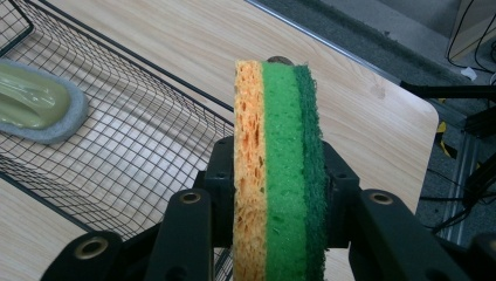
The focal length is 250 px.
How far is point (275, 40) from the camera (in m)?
0.386
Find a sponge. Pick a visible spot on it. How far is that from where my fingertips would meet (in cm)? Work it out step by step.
Where the fingertips would meet: pixel (267, 159), depth ≈ 11.2 cm
Sponge: pixel (43, 102), depth ≈ 26.7 cm
Forward = object depth - fingertip depth = 26.7 - 11.2 = 15.5 cm
Right of the fingertips ≈ -22.5 cm
Down from the fingertips ≈ -4.9 cm
Total distance = sqrt(forward^2 + right^2 + down^2) = sqrt(15.5^2 + (-22.5)^2 + (-4.9)^2) = 27.8 cm
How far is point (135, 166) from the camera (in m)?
0.297
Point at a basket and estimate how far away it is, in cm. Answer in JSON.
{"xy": [105, 177], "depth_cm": 28.9}
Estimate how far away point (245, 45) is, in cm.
37.4
